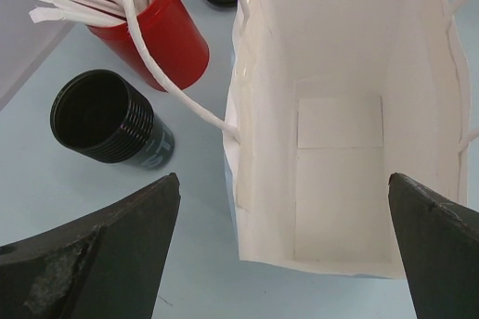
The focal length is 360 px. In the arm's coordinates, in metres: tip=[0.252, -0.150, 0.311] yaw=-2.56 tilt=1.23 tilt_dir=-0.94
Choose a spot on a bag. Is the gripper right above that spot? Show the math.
Bag: pixel (350, 95)
Spot straight below the gripper: (320, 242)
Offset right in the picture ≈ 0.047 m
Offset up in the picture ≈ 0.187 m
Picture right, in the arm's axes = (cos(yaw), sin(yaw)) = (cos(-2.56), sin(-2.56)) = (-0.836, -0.549)
Picture up, in the arm's axes = (-sin(yaw), cos(yaw)) = (0.549, -0.836)
Move = offset right * picture right + offset up * picture up = 0.047 * (-0.836, -0.549) + 0.187 * (0.549, -0.836) = (0.063, -0.182) m
New position = tip + move = (0.252, -0.150) + (0.063, -0.182) = (0.315, -0.332) m
Length of the move = sqrt(0.063^2 + (-0.182)^2) = 0.193 m
Lined up (within 0.02 m)? 0.193 >= 0.02, so no
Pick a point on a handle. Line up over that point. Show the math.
Handle: pixel (465, 141)
Spot straight below the gripper: (320, 242)
Offset right in the picture ≈ 0.090 m
Offset up in the picture ≈ 0.029 m
Picture right, in the arm's axes = (cos(yaw), sin(yaw)) = (cos(-2.56), sin(-2.56)) = (-0.836, -0.549)
Picture up, in the arm's axes = (-sin(yaw), cos(yaw)) = (0.549, -0.836)
Move = offset right * picture right + offset up * picture up = 0.090 * (-0.836, -0.549) + 0.029 * (0.549, -0.836) = (-0.059, -0.074) m
New position = tip + move = (0.252, -0.150) + (-0.059, -0.074) = (0.193, -0.224) m
Length of the move = sqrt((-0.059)^2 + (-0.074)^2) = 0.095 m
Lined up before moving (within 0.02 m)? 0.095 >= 0.02, so no
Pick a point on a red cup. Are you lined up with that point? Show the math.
Red cup: pixel (176, 45)
Spot straight below the gripper: (320, 242)
Offset right in the picture ≈ -0.163 m
Offset up in the picture ≈ 0.228 m
Picture right, in the arm's axes = (cos(yaw), sin(yaw)) = (cos(-2.56), sin(-2.56)) = (-0.836, -0.549)
Picture up, in the arm's axes = (-sin(yaw), cos(yaw)) = (0.549, -0.836)
Move = offset right * picture right + offset up * picture up = -0.163 * (-0.836, -0.549) + 0.228 * (0.549, -0.836) = (0.261, -0.101) m
New position = tip + move = (0.252, -0.150) + (0.261, -0.101) = (0.513, -0.251) m
Length of the move = sqrt(0.261^2 + (-0.101)^2) = 0.280 m
Lined up (within 0.02 m)? 0.280 >= 0.02, so no
